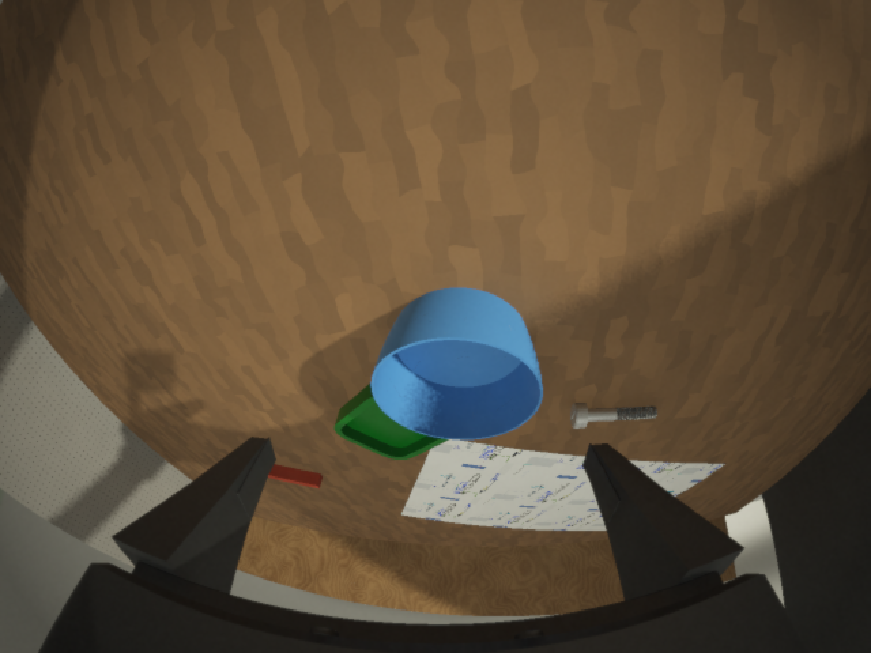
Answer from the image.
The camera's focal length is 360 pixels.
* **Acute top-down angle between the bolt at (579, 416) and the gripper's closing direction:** 5°
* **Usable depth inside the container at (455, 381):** 0.030 m
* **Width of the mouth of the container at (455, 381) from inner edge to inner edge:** 0.070 m
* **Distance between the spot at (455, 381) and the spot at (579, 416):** 0.074 m
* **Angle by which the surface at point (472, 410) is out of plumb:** 7°
